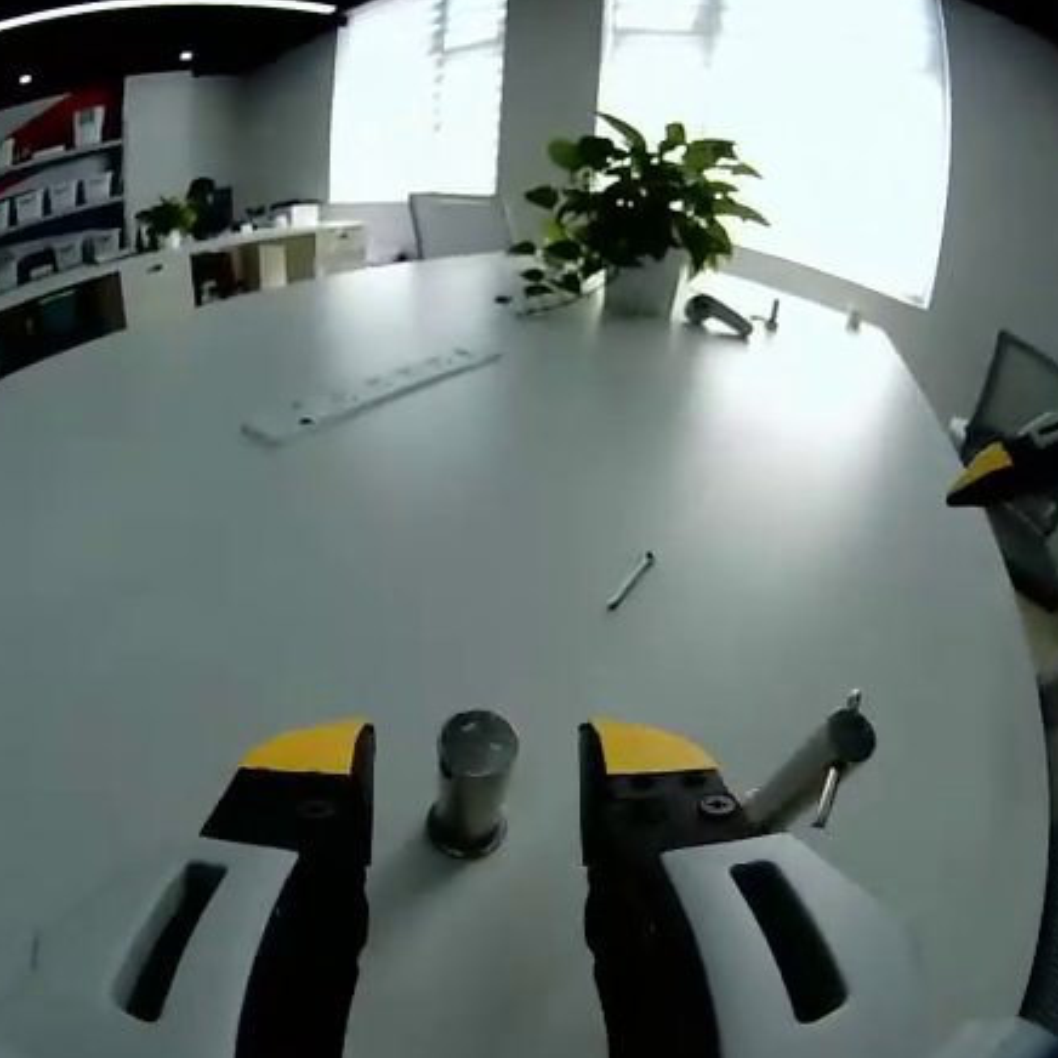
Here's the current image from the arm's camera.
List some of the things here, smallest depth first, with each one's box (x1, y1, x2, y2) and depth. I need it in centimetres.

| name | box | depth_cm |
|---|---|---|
| gray metal cylinder | [427, 711, 519, 859] | 11.2 |
| white power strip | [243, 349, 502, 444] | 41.3 |
| green potted plant | [512, 114, 767, 315] | 69.7 |
| gray mesh chair | [410, 192, 512, 260] | 152.9 |
| green potted plant | [136, 197, 197, 250] | 228.2 |
| white storage bin | [83, 170, 114, 204] | 303.9 |
| white storage bin | [53, 238, 83, 272] | 312.1 |
| white storage bin | [87, 228, 121, 262] | 329.1 |

